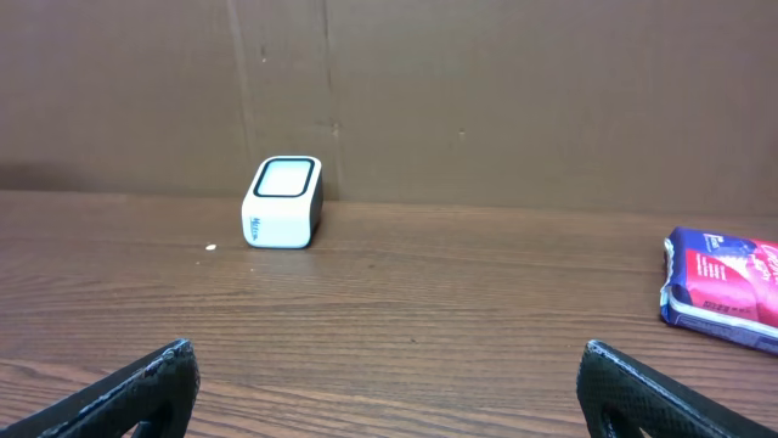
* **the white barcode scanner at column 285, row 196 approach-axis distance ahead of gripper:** 0.406m.
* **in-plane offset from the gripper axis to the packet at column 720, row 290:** Right: 0.287m, down: 0.125m.
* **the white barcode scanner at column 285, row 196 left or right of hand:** Left.
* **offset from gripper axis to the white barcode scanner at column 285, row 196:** Left: 0.133m, down: 0.117m.
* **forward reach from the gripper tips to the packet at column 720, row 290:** 0.210m.
